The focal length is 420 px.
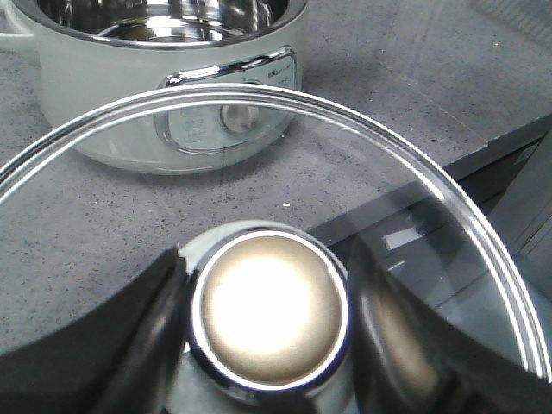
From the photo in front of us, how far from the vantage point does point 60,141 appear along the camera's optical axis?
174 mm

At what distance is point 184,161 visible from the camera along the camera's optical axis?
0.340 meters

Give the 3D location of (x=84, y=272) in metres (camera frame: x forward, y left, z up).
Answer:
(0.309, 0.139, -0.062)

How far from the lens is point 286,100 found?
0.676ft

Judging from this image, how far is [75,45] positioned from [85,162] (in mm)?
131

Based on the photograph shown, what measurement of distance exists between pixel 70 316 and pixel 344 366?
24.3 centimetres

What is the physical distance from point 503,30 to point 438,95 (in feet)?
0.784

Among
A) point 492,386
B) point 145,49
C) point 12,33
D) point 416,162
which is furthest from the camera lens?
point 12,33

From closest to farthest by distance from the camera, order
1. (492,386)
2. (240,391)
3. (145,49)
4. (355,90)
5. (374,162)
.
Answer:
1. (492,386)
2. (240,391)
3. (145,49)
4. (374,162)
5. (355,90)

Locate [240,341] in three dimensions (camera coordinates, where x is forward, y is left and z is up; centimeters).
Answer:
(9.9, 0.9, -3.6)

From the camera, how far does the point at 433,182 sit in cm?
20.0

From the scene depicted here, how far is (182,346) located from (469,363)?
68 millimetres

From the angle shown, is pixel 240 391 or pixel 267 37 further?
pixel 267 37

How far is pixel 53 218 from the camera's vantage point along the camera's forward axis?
340 millimetres

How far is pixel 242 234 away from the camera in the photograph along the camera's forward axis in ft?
0.368

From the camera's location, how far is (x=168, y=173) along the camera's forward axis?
35.1cm

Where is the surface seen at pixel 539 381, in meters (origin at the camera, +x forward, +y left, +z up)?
(0.067, -0.041, -0.030)

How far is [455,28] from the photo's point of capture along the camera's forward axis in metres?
0.638

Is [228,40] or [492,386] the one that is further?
[228,40]

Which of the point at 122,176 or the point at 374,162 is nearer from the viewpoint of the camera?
the point at 122,176

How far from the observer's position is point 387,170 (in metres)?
0.412

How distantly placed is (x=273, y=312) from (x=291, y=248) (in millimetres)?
17

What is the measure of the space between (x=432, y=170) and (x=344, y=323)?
11.9cm
